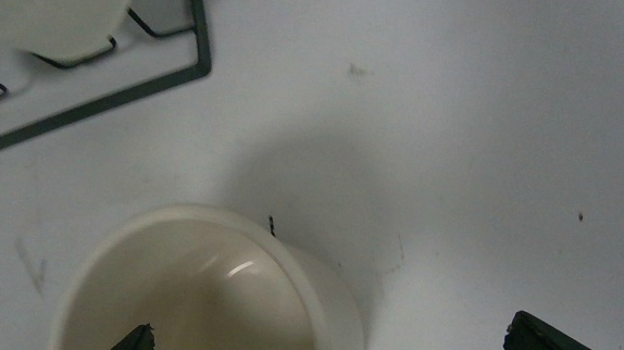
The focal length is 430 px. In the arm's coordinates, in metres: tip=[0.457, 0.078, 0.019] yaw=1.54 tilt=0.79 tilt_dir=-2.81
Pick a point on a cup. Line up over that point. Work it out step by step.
Cup: at (201, 345)
Where the gripper would land: (327, 326)
Gap right in the image ≈ -0.084 m
Gap up in the image ≈ -0.013 m
Image right, in the arm's axes = (cos(yaw), sin(yaw)) = (cos(1.54), sin(1.54)) = (0.031, 1.000)
Image up, in the arm's axes = (-sin(yaw), cos(yaw)) = (-1.000, 0.031)
Move = gap right * image right + gap up * image up = -0.084 * (0.031, 1.000) + (-0.013) * (-1.000, 0.031) = (0.010, -0.084) m
Goal = tip + move = (0.457, 0.078) + (0.010, -0.084) = (0.467, -0.006) m
Length of the move = sqrt(0.010^2 + (-0.084)^2) = 0.085 m
Lined up before moving (within 0.02 m)? 0.085 >= 0.02, so no
